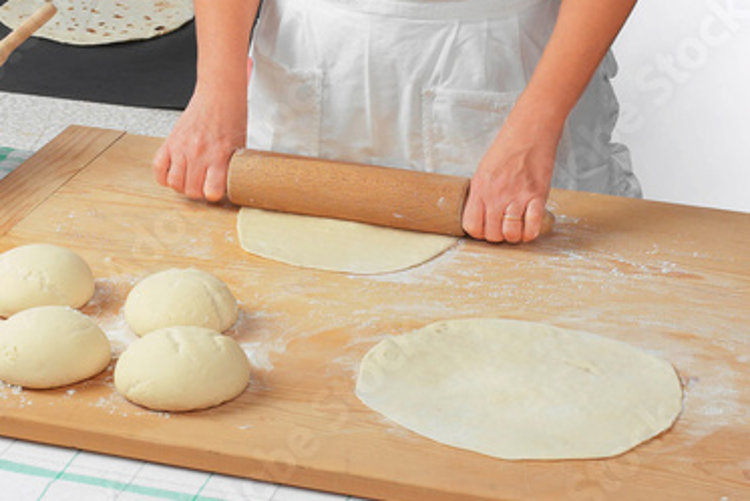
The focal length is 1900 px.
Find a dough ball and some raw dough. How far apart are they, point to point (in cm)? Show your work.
Dough ball: pixel (181, 369), depth ~ 131.2 cm
Raw dough: pixel (521, 387), depth ~ 135.2 cm
Difference in the image plane ~ 24.0 cm
Depth difference = 135.2 - 131.2 = 4.0 cm
Total distance = sqrt(difference in the image plane**2 + depth difference**2) = sqrt(24.0**2 + 4.0**2) = 24.3 cm
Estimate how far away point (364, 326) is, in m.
1.422
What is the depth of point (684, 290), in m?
1.473
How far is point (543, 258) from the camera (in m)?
1.520
